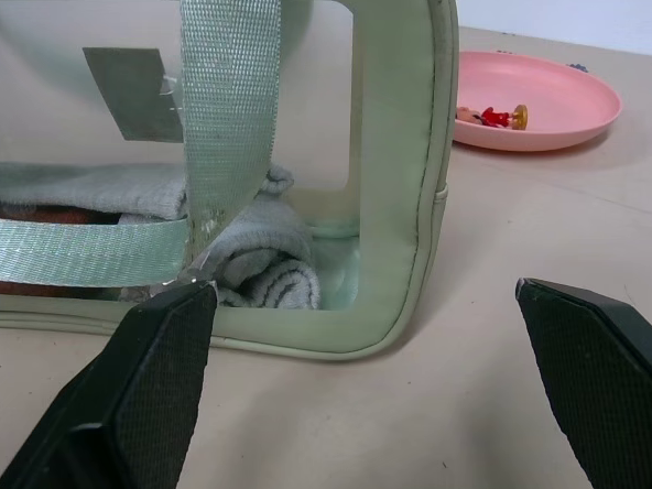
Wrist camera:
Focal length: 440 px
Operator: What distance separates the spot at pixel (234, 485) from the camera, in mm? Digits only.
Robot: 136
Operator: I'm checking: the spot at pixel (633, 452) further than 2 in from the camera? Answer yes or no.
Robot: Yes.
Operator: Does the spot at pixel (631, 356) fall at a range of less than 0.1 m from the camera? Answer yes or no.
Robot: Yes.
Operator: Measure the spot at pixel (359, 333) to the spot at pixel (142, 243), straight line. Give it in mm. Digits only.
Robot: 88
